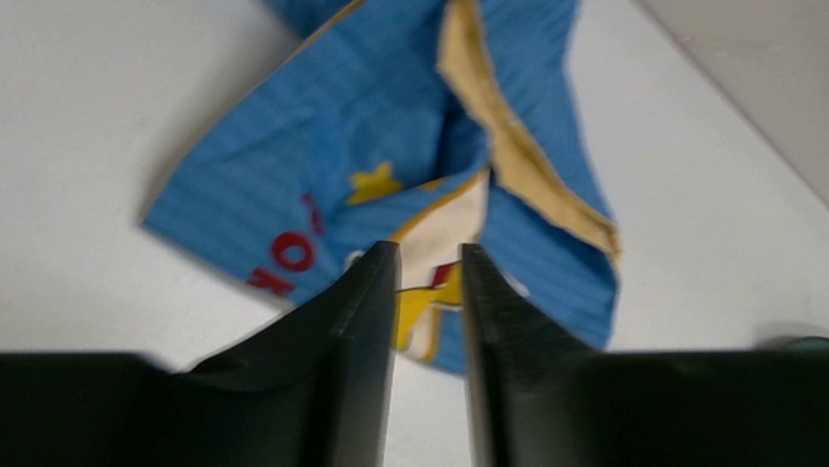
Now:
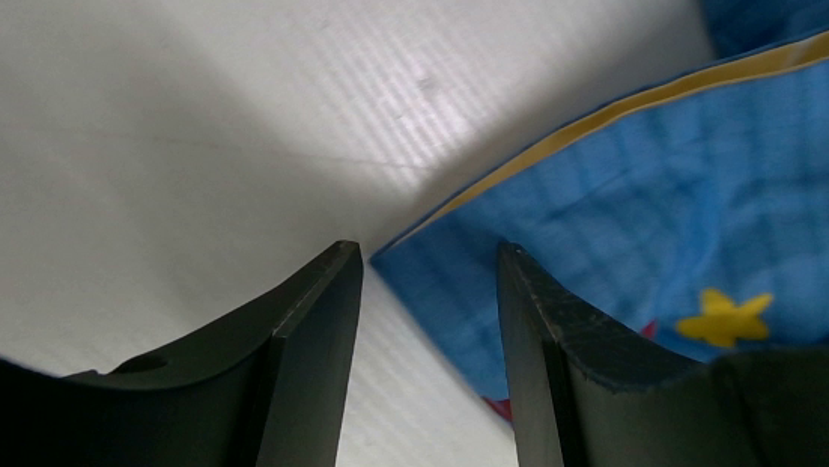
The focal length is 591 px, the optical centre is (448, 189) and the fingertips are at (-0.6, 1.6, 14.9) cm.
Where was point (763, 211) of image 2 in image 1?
[361, 117]
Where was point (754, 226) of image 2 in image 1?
[361, 128]
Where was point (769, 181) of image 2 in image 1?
[352, 100]
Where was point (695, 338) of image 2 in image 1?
[362, 203]
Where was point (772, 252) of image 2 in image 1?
[374, 137]
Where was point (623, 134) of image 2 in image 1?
[252, 104]
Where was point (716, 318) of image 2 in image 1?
[368, 188]
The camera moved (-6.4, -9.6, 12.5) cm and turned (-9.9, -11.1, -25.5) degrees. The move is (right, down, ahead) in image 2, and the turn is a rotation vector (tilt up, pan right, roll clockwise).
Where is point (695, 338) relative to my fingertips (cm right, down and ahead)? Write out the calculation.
In image 1: (362, 203)
Lens distortion: small
With the camera's turn undone = (362, 203) rotated by (9.9, 11.1, 25.5) degrees = (498, 90)
Disparity in y = 90 − 338 = -248 px
Pixels from centre = 90 − 189 = -99 px
Depth = (focal length × move down − pixels from centre × move ahead) ÷ disparity = (591 × (-9.6) − (-99) × 12.5) ÷ (-248) = (-5673.6 − (-1237.5)) ÷ (-248) = -4436.1 ÷ (-248) = 17.9 cm
Right of the camera = (x − centre x) × depth ÷ focal length = (695 − 448) × 17.9 ÷ 591 = 7.5 cm
Down from the camera = (y − centre y) × depth ÷ focal length = (338 − 189) × 17.9 ÷ 591 = 4.5 cm
Offset = (right, down, depth) − fingertips = (7.5, 4.5, 17.9) − (-0.6, 1.6, 14.9) = (8.1, 2.9, 3.0) cm
Between the fingers? no
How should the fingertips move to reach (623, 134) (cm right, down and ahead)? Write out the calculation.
In image 1: (252, 104)
Lens distortion: small
With the camera's turn undone = (252, 104) rotated by (9.9, 11.1, 25.5) degrees = (441, -49)
Disparity in y = -49 − 134 = -183 px
Pixels from centre = -49 − 189 = -238 px
Depth = (focal length × move down − pixels from centre × move ahead) ÷ disparity = (591 × (-9.6) − (-238) × 12.5) ÷ (-183) = (-5673.6 − (-2975)) ÷ (-183) = -2698.6 ÷ (-183) = 14.7 cm
Right of the camera = (x − centre x) × depth ÷ focal length = (623 − 448) × 14.7 ÷ 591 = 4.4 cm
Down from the camera = (y − centre y) × depth ÷ focal length = (134 − 189) × 14.7 ÷ 591 = -1.4 cm
Offset = (right, down, depth) − fingertips = (4.4, -1.4, 14.7) − (-0.6, 1.6, 14.9) = (5.0, -3.0, -0.2) cm
Between the fingers? no
